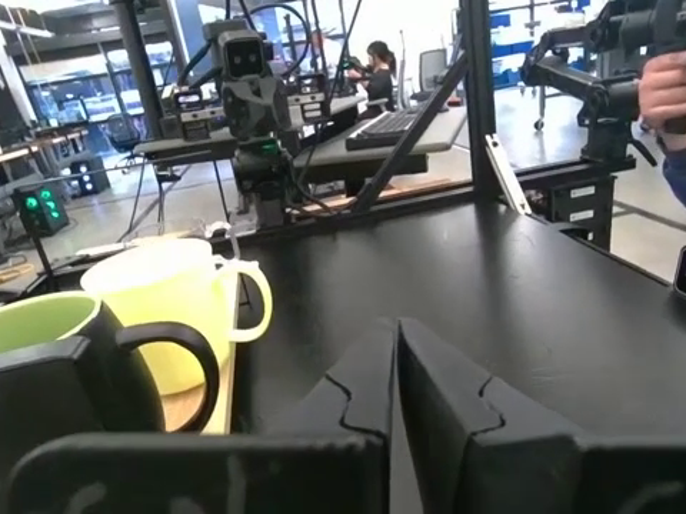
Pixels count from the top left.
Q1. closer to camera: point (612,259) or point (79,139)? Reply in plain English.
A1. It looks like point (612,259) is nearer.

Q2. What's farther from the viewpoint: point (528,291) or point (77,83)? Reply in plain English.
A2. Point (77,83), I'd say.

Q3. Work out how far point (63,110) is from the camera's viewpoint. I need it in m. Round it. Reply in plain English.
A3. 4.5 m or so.

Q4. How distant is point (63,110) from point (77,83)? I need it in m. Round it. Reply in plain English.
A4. About 0.3 m, straight-line.

